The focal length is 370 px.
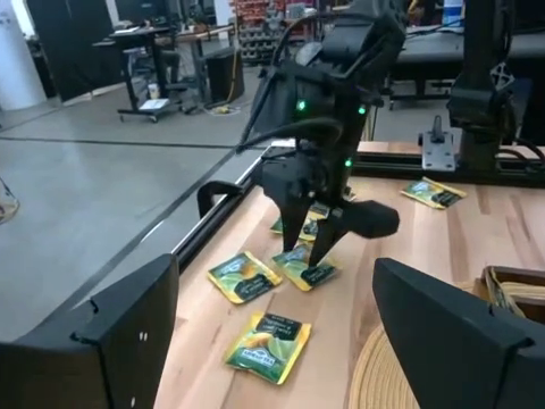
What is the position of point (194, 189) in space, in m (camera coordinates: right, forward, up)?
(-0.574, 2.670, 0.112)

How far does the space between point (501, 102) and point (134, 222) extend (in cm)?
218.5

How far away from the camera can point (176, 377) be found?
1.107 feet

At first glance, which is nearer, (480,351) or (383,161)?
(480,351)

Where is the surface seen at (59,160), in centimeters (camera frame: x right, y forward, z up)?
(-207.5, 343.2, 42.7)

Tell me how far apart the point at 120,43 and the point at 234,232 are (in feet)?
13.36

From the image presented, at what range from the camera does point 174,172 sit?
9.766 ft

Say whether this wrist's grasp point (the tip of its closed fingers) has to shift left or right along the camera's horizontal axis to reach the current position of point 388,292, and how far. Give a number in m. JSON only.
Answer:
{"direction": "right", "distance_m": 0.028}

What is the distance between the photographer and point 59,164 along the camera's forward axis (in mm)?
3372

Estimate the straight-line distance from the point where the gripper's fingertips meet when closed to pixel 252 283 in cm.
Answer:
34.1

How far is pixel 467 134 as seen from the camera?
0.60 m

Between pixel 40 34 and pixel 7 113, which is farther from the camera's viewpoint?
pixel 7 113

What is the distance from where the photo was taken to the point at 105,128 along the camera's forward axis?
4.23 m

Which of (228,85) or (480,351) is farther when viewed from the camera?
(228,85)

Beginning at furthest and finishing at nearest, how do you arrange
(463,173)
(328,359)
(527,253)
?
(463,173) > (527,253) > (328,359)

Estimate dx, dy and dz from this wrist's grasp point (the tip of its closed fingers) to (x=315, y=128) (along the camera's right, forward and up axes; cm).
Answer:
(3.8, 25.5, 9.4)

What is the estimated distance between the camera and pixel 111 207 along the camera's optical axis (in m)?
2.53

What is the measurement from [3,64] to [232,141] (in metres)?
3.98

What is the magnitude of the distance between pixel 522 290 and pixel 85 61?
232.38 inches

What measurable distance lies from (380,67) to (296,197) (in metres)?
0.15

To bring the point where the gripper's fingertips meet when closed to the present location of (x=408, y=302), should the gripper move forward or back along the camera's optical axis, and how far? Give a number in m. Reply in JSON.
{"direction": "back", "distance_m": 0.020}

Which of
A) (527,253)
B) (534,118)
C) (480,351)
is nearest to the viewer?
(480,351)

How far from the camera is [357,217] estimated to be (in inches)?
15.18

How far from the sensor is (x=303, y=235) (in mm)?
520

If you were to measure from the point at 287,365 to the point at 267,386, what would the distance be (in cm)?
2.7

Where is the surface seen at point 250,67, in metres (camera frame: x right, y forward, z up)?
(-0.341, 5.513, 2.051)

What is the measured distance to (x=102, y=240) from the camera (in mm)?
2176
